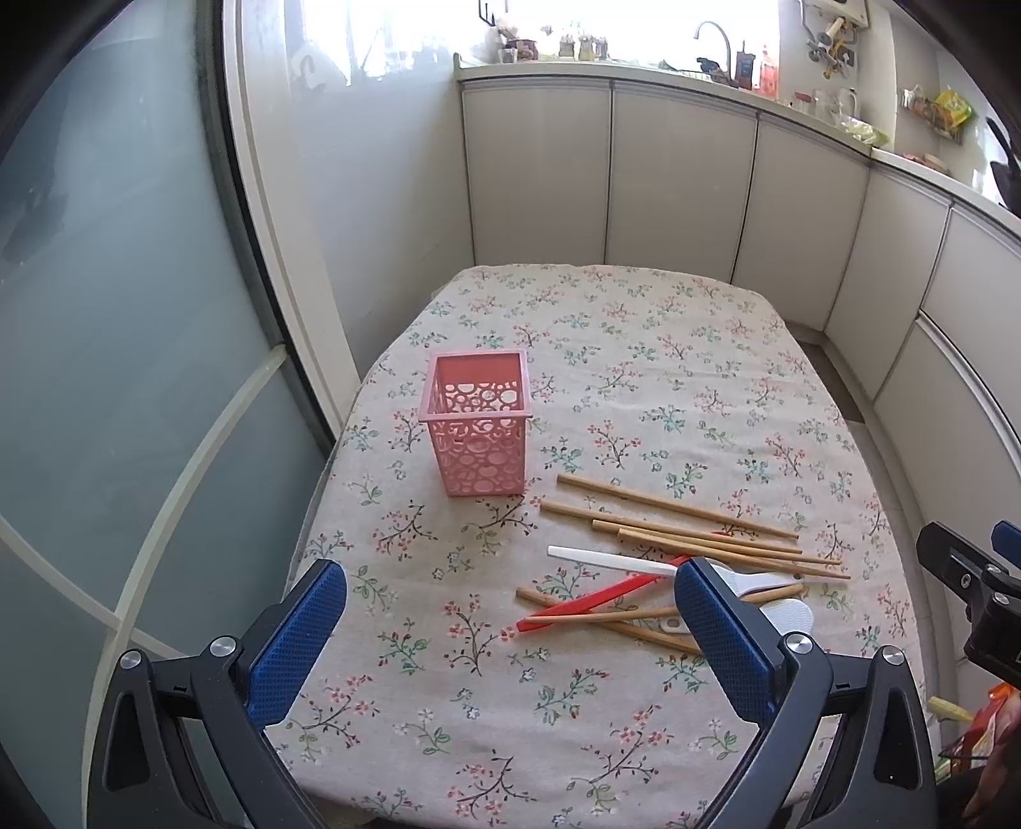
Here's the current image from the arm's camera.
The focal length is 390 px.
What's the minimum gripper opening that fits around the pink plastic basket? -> 68 millimetres
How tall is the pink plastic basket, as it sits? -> 100 millimetres
